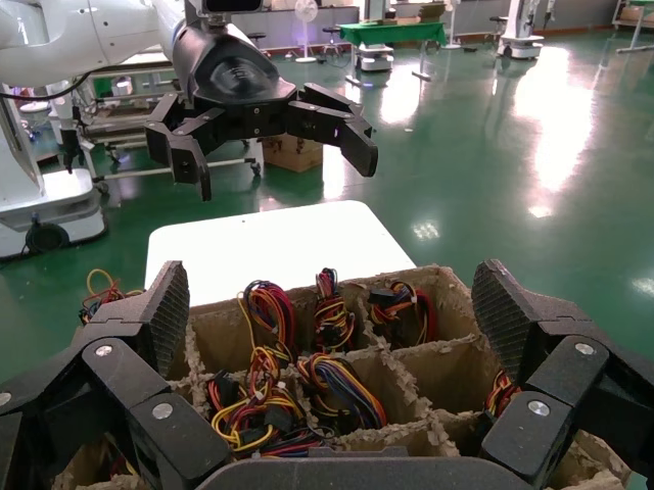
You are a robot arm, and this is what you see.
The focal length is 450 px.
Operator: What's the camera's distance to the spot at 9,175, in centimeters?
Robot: 203.0 cm
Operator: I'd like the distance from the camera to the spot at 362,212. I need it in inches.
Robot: 46.6 in
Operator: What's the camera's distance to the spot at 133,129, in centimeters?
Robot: 295.8 cm
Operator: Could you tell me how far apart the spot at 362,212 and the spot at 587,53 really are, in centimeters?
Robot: 705.2 cm
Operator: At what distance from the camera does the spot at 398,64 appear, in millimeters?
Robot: 6216 mm
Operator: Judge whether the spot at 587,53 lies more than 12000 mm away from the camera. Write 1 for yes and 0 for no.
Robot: 0
